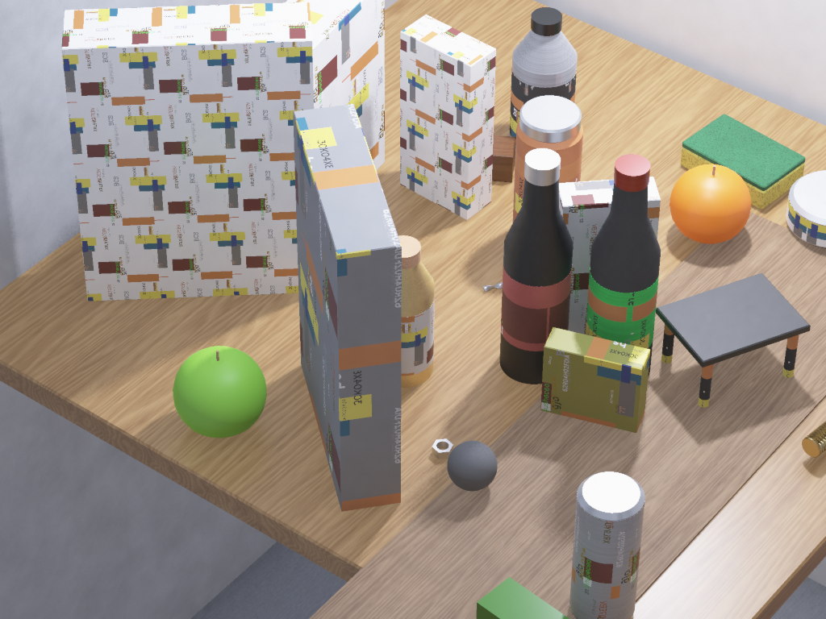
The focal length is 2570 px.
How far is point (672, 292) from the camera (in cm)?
238.6
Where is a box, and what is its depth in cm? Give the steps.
Position in the image: (594, 380)
Edges: (543, 368), (646, 391)
Apparent size = sqrt((646 - 543)**2 + (391 - 368)**2) = 106 px
Real size ~ 9.2 cm
Distance = focal length * real size / apparent size = 2570 * 9.2 / 106 = 223.1 cm
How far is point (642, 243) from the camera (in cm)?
218.8
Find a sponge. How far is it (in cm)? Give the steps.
Position in the image: (745, 158)
Edges: (694, 134), (790, 187)
Apparent size = sqrt((790 - 694)**2 + (187 - 134)**2) = 110 px
Real size ~ 10.9 cm
Distance = focal length * real size / apparent size = 2570 * 10.9 / 110 = 254.7 cm
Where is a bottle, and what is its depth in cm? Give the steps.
Position in the image: (535, 272)
Edges: (503, 264), (571, 268)
Apparent size = sqrt((571 - 503)**2 + (268 - 264)**2) = 68 px
Real size ~ 5.9 cm
Distance = focal length * real size / apparent size = 2570 * 5.9 / 68 = 223.0 cm
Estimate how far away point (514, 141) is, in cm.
250.9
